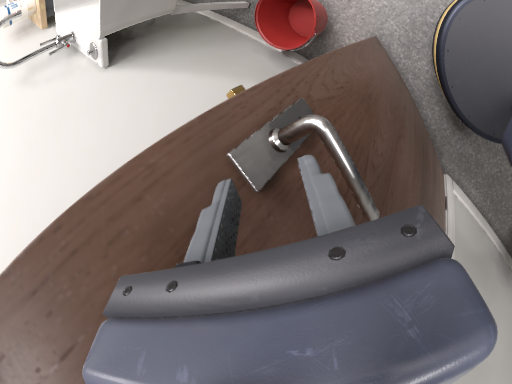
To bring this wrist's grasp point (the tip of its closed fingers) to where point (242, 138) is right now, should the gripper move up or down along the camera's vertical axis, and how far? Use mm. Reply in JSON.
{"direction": "up", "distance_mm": 41}

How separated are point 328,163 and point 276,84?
0.12 meters

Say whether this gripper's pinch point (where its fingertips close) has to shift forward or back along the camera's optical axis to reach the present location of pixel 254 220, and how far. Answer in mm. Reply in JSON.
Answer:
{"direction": "forward", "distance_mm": 47}

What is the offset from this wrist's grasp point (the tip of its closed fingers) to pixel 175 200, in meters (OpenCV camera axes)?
(-0.065, 0.013, 0.009)

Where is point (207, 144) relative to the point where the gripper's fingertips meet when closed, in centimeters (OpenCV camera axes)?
(-4.8, -3.2, 3.5)

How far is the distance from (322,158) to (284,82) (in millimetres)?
106

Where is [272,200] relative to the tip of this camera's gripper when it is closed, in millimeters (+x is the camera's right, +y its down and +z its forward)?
(7, 15, 64)

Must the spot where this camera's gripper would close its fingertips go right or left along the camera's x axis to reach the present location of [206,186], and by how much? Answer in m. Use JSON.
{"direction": "left", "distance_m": 0.046}

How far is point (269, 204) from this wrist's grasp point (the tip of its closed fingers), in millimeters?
64

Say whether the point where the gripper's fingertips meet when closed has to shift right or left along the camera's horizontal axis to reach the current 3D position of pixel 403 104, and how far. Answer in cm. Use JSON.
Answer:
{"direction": "right", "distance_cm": 51.0}

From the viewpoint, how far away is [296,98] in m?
0.28

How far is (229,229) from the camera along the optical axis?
0.404ft

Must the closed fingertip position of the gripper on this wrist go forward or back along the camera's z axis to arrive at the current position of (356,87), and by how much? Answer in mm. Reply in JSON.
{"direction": "forward", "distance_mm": 273}

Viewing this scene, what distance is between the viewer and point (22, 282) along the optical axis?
3.45 inches

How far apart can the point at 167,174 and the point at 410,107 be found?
971 mm

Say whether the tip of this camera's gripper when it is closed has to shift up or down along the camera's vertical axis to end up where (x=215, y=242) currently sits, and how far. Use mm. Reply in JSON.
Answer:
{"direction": "down", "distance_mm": 29}

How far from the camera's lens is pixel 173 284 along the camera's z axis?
0.226 feet

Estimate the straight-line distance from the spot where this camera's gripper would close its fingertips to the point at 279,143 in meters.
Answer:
0.08

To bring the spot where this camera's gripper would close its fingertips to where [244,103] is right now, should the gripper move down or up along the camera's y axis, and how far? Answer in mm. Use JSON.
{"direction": "up", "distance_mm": 80}

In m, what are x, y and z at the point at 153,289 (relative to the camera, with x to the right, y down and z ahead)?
(-0.034, 0.032, 0.070)
